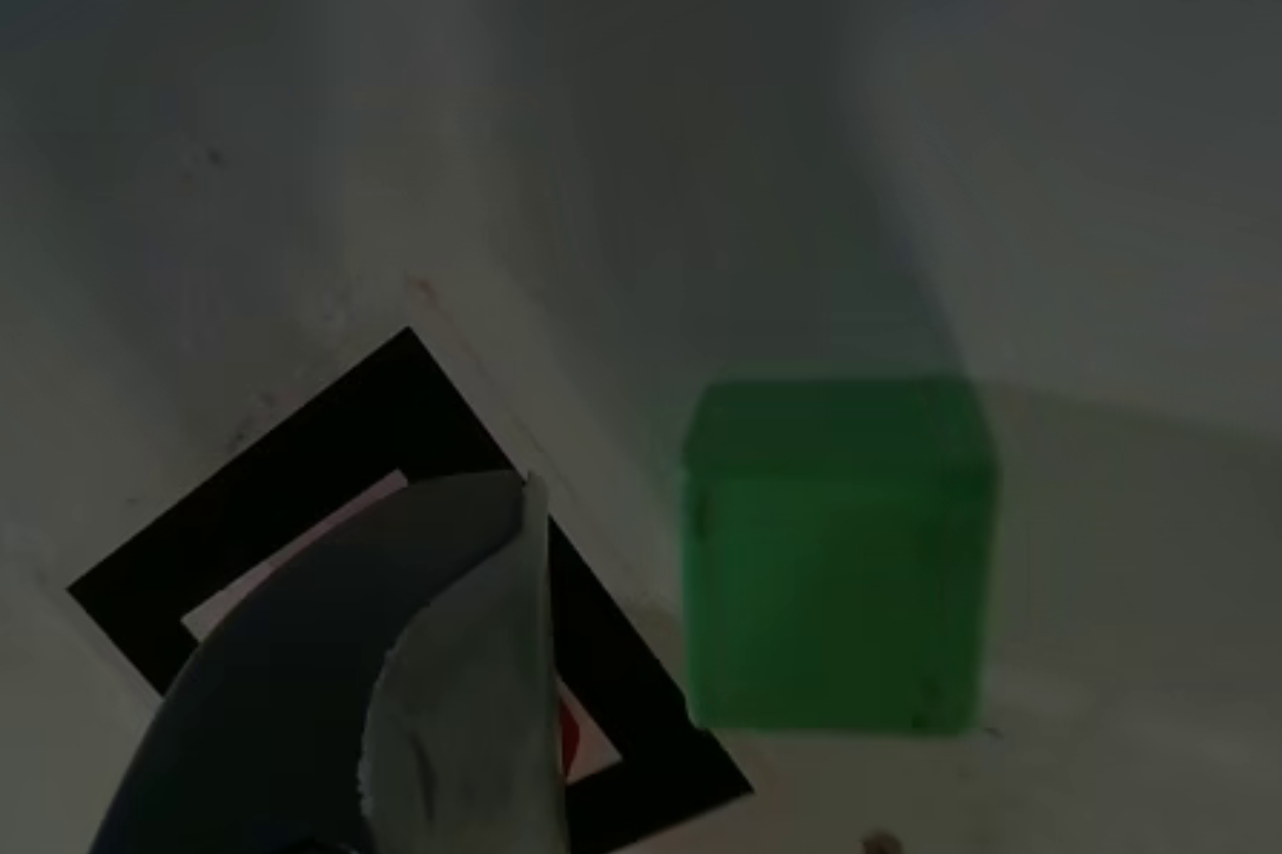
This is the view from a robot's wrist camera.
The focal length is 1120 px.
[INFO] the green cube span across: 38 millimeters
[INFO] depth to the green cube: 140 millimeters
